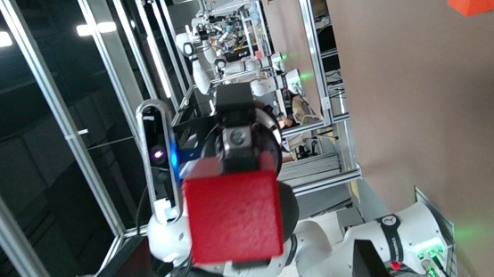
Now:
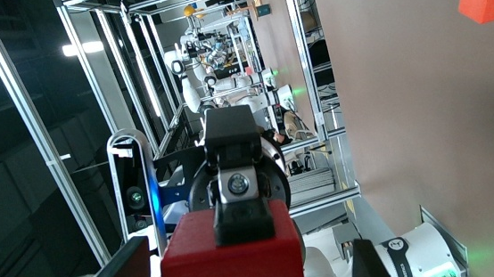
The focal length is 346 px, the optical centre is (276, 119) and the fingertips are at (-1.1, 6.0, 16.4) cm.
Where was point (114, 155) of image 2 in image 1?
[142, 119]
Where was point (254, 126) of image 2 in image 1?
[251, 97]
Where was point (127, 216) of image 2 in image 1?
[151, 169]
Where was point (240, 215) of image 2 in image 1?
[237, 155]
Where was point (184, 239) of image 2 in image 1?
[198, 170]
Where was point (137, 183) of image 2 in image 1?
[158, 145]
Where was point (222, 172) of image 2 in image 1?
[226, 128]
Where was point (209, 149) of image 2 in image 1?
[217, 113]
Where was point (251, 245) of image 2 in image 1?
[245, 174]
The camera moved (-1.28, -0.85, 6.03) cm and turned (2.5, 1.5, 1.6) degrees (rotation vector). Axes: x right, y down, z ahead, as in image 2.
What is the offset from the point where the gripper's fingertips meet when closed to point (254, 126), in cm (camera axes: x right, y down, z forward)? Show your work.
Match in image 1: (251, 97)
Lens distortion: small
With the camera's turn undone = (251, 97) rotated by (-2.5, -1.5, -1.6) degrees = (242, 113)
Disparity in y = 113 - 126 = -13 px
Pixels from centre = 113 - 119 = -6 px
Depth = (focal length · move down - pixels from centre · move ahead) / disparity = (346 · (-0.85) - (-6) · 6.03) / (-13) = (-294.1 - (-36.18)) / (-13) = -257.92 / (-13) = 19.8 cm
Right of the camera = (x - centre x) · depth / focal length = (254 - 276) · 19.8 / 346 = -1.3 cm
Down from the camera = (y - centre y) · depth / focal length = (126 - 119) · 19.8 / 346 = 0.4 cm
Offset = (right, down, depth) - fingertips = (-1.3, 0.4, 19.8) - (-1.1, 6.0, 16.4) = (-0.2, -5.6, 3.4) cm
Between the fingers? no
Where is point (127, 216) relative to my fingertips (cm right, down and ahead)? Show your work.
Match in image 1: (151, 169)
Lens distortion: small
With the camera's turn undone = (151, 169) rotated by (-2.5, -1.5, -1.6) degrees = (141, 189)
Disparity in y = 189 - 216 = -27 px
Pixels from centre = 189 - 119 = 70 px
Depth = (focal length · move down - pixels from centre · move ahead) / disparity = (346 · (-0.85) - 70 · 6.03) / (-27) = (-294.1 - 422.1) / (-27) = -716.2 / (-27) = 26.5 cm
Right of the camera ≈ -11.6 cm
Down from the camera ≈ 7.5 cm
Offset = (right, down, depth) - fingertips = (-11.6, 7.5, 26.5) - (-1.1, 6.0, 16.4) = (-10.5, 1.5, 10.1) cm
Between the fingers? no
